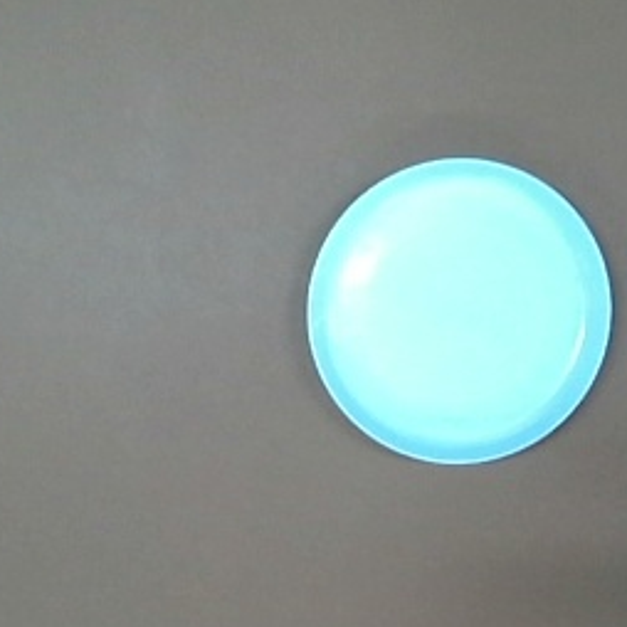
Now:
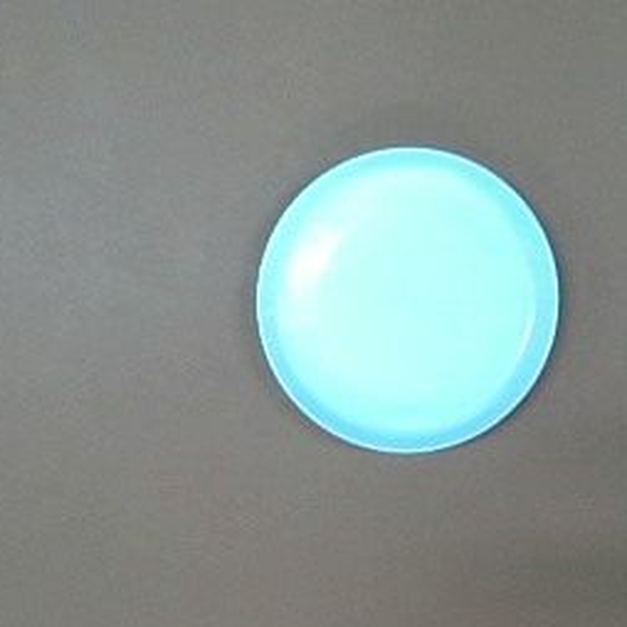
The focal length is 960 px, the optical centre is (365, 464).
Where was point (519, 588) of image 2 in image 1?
[563, 602]
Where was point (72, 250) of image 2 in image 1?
[125, 254]
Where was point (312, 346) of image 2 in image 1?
[361, 355]
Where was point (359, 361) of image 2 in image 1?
[407, 370]
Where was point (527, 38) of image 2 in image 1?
[584, 50]
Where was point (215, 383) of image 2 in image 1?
[264, 389]
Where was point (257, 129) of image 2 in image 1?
[312, 137]
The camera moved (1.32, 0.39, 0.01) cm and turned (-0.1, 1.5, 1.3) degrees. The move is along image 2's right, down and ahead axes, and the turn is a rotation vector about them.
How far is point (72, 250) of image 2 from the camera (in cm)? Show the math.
In image 1: (125, 254)
Lens distortion: small
With the camera's turn undone = (125, 254) rotated by (0.1, -1.5, -1.3) degrees = (93, 257)
Disparity in x = 93 - 72 = 21 px
Pixels from centre = 93 - 365 = -272 px
Depth = (focal length × move right - pixels from centre × move ahead) / disparity = (960 × 1.32 - (-272) × 0.01) / 21 = (1267.2 - (-2.72)) / 21 = 1269.92 / 21 = 60.5 cm
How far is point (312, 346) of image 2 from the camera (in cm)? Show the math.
In image 1: (361, 355)
Lens distortion: small
With the camera's turn undone = (361, 355) rotated by (0.1, -1.5, -1.3) degrees = (333, 354)
Disparity in x = 333 - 312 = 21 px
Pixels from centre = 333 - 365 = -32 px
Depth = (focal length × move right - pixels from centre × move ahead) / disparity = (960 × 1.32 - (-32) × 0.01) / 21 = (1267.2 - (-0.32)) / 21 = 1267.52 / 21 = 60.4 cm
